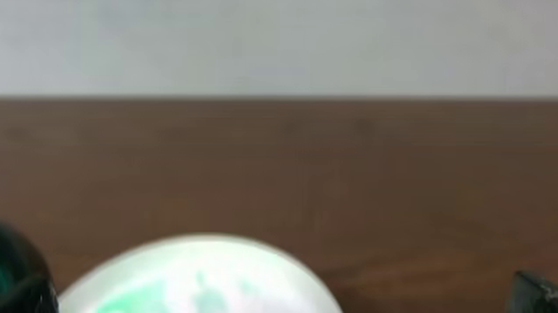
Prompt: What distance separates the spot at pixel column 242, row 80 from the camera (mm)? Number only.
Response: 612

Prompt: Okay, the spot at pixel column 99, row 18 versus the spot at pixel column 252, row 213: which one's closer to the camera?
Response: spot at pixel column 252, row 213

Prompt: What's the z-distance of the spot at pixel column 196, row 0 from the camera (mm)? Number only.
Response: 560

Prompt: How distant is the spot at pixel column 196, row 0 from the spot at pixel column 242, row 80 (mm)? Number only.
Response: 118

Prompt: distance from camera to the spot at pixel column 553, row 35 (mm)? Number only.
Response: 580

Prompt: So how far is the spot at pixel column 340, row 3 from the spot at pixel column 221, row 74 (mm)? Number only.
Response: 180

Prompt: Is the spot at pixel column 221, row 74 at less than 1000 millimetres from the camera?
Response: Yes.

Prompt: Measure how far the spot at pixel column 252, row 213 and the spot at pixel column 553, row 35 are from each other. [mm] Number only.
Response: 463

